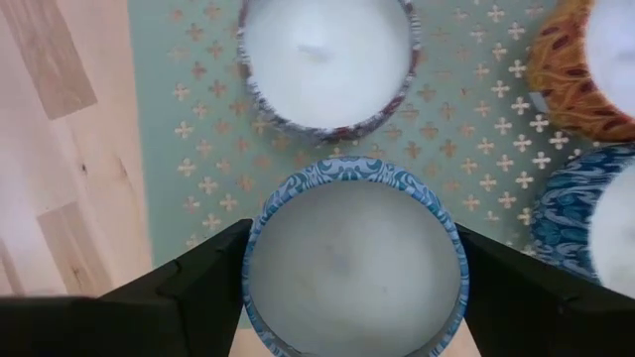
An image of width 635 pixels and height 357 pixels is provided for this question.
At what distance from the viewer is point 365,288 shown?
0.084 m

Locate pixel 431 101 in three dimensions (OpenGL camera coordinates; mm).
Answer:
(48, 33, -136)

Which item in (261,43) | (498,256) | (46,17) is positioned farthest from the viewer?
(46,17)

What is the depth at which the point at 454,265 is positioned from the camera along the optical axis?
0.080 m

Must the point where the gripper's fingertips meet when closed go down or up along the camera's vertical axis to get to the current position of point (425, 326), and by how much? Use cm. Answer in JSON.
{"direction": "down", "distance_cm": 2.0}

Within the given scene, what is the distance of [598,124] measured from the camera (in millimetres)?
111

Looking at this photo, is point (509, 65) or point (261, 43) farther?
point (509, 65)

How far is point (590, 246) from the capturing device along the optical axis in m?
0.105

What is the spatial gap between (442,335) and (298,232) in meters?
0.044

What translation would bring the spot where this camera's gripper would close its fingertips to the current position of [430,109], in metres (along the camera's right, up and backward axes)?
(0.037, 0.048, -0.027)

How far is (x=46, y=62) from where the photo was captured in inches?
11.06

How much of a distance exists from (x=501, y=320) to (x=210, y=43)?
0.138 metres

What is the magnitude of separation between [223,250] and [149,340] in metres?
0.030

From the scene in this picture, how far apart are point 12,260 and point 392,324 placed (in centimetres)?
36.0

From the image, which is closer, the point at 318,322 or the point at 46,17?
the point at 318,322

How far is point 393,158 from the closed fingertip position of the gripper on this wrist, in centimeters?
4.4

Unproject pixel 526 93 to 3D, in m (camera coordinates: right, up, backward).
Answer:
(0.089, 0.037, -0.136)

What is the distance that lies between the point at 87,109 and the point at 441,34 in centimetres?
29.7

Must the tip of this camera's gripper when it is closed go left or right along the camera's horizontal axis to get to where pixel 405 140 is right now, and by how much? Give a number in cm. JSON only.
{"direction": "right", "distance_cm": 2.6}

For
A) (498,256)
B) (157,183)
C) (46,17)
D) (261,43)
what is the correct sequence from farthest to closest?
(46,17) > (157,183) > (261,43) > (498,256)

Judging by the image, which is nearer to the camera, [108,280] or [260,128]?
[260,128]

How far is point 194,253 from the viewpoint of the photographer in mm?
79

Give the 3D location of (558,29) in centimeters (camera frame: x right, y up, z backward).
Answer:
(8.4, 5.3, -11.2)

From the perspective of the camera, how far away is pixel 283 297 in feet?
0.274

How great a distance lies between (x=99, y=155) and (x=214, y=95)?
0.215 metres

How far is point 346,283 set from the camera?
84 millimetres

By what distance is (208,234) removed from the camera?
0.444 feet
